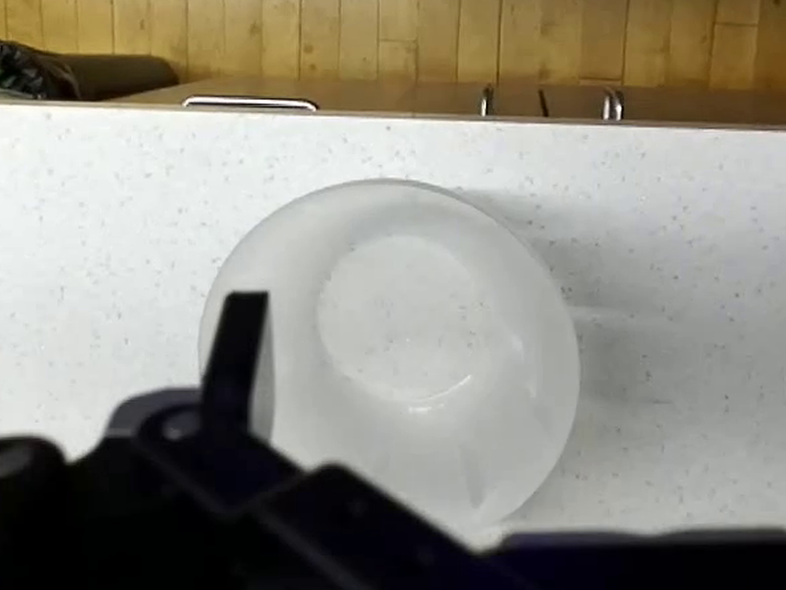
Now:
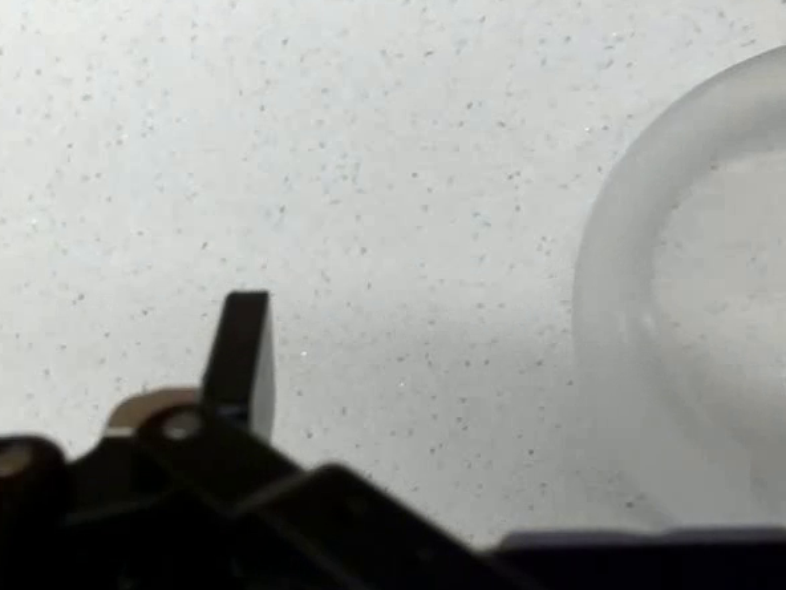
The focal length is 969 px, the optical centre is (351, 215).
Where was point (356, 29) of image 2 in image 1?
[97, 162]
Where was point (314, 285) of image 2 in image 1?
[89, 341]
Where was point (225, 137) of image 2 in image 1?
[18, 240]
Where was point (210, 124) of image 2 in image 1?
[7, 231]
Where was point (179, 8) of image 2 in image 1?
out of view
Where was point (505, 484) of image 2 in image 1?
hidden
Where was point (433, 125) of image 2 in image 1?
[157, 226]
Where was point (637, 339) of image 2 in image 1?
[315, 372]
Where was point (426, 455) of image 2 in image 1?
hidden
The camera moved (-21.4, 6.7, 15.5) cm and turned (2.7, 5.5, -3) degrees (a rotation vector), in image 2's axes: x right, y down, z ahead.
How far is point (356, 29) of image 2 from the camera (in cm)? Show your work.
In image 1: (97, 162)
Lens distortion: small
Corrected for the turn = (97, 162) rotated by (-2.7, -5.5, 3) degrees = (-3, 191)
Parallax in x = -3 - 356 = -359 px
Pixels from centre = -3 - 351 = -354 px
Depth = (focal length × move right - pixels from centre × move ahead) / parallax = (969 × (-21.4) - (-354) × 15.5) / (-359) = (-20736.6 - (-5487)) / (-359) = -15249.6 / (-359) = 42.5 cm
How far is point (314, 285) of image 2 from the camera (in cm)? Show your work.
In image 1: (89, 341)
Lens distortion: small
Corrected for the turn = (89, 341) rotated by (-2.7, -5.5, 3) degrees = (-24, 376)
Parallax in x = -24 - 314 = -338 px
Pixels from centre = -24 - 351 = -375 px
Depth = (focal length × move right - pixels from centre × move ahead) / parallax = (969 × (-21.4) - (-375) × 15.5) / (-338) = (-20736.6 - (-5812.5)) / (-338) = -14924.1 / (-338) = 44.2 cm
